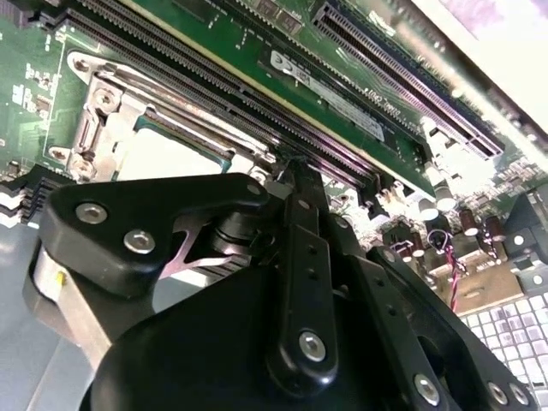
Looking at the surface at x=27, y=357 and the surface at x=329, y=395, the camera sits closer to the surface at x=329, y=395.
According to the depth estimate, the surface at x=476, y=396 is 77 millimeters from the camera.
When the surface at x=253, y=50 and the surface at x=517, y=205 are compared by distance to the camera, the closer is the surface at x=253, y=50.
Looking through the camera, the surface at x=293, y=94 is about 99 millimeters away.
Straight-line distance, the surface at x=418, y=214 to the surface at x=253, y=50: 125 millimeters.
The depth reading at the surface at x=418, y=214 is 177 millimeters.
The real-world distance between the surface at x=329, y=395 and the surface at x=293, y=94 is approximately 77 millimeters.
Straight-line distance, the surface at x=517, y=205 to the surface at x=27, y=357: 256 millimeters.
